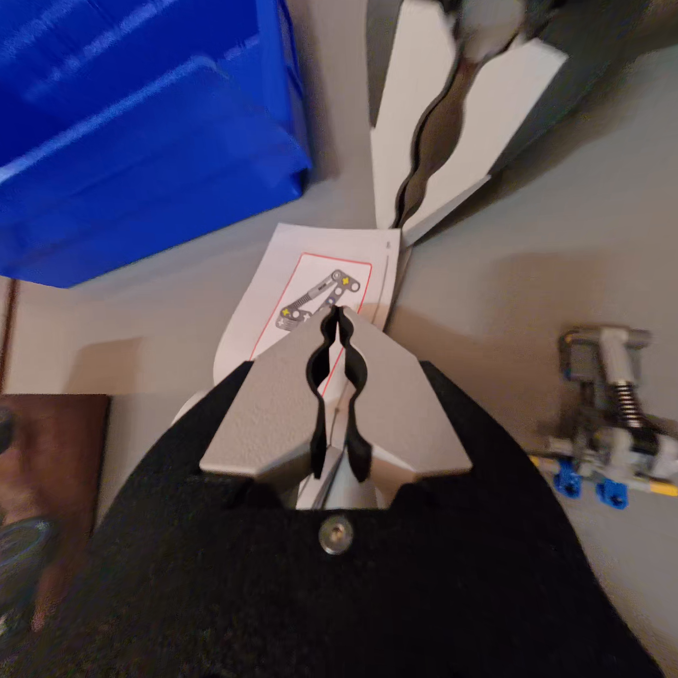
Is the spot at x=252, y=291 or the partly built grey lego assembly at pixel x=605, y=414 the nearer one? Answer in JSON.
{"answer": "partly built grey lego assembly at pixel x=605, y=414"}
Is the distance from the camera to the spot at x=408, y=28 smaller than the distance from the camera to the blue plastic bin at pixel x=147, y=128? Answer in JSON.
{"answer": true}
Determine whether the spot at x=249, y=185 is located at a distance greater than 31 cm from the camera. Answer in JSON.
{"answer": false}
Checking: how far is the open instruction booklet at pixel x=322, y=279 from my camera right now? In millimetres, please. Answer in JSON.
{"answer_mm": 185}
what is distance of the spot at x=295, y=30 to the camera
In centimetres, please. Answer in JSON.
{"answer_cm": 25.1}
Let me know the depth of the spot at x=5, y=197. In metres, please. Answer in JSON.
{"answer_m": 0.163}
